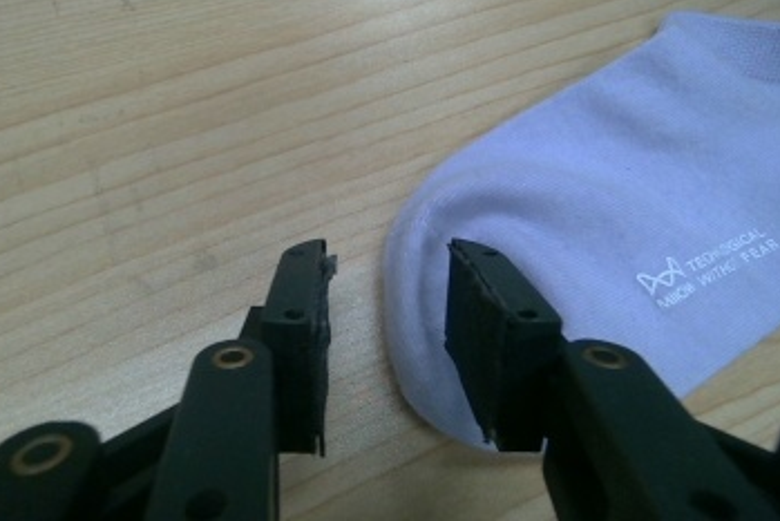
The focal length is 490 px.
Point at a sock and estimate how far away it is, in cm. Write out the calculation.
Pixel: (635, 188)
Opposite edges: (541, 106), (712, 371)
Span in pixels = √((712 − 541)² + (371 − 106)²) = 315 px
Real span ≈ 8.0 cm
Distance from the camera = focal length × real span ÷ span in pixels = 490 × 8.0 ÷ 315 = 12.4 cm
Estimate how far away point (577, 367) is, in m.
0.07
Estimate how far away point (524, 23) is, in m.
0.16
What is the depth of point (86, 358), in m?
0.11
